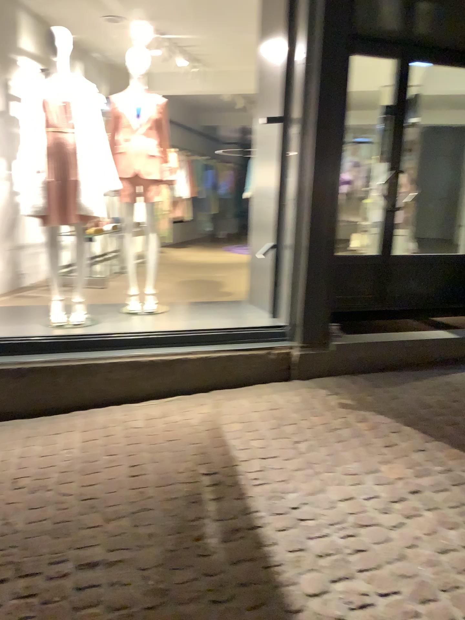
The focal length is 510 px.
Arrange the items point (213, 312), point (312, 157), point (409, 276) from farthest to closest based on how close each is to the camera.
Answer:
1. point (409, 276)
2. point (213, 312)
3. point (312, 157)

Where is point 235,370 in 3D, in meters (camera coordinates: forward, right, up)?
(3.45, 0.02, -0.45)

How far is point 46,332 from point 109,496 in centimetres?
137

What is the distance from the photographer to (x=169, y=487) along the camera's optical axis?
233 centimetres

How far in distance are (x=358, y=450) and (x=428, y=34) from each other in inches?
120

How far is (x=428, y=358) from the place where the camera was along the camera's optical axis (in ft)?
11.9

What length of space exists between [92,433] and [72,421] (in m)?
0.22

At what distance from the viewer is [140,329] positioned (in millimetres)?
3422

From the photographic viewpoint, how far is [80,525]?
6.83 ft

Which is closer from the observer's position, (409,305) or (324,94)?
(324,94)

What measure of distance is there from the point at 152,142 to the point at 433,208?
2.45 m

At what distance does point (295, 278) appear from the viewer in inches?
141

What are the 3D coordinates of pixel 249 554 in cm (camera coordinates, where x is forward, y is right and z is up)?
(189, 7, -93)

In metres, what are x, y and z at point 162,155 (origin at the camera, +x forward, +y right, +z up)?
(3.70, -0.50, 1.07)

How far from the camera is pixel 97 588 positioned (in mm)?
1765

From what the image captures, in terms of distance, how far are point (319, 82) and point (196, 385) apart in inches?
83.5

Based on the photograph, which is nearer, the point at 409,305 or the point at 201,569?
the point at 201,569

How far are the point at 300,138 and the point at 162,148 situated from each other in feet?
3.25

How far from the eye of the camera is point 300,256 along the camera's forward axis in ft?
11.7

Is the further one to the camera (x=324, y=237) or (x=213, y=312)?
(x=213, y=312)

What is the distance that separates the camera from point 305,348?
3.60 meters

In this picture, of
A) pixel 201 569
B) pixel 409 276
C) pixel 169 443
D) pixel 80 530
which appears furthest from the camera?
pixel 409 276

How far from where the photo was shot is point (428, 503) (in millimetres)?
2146
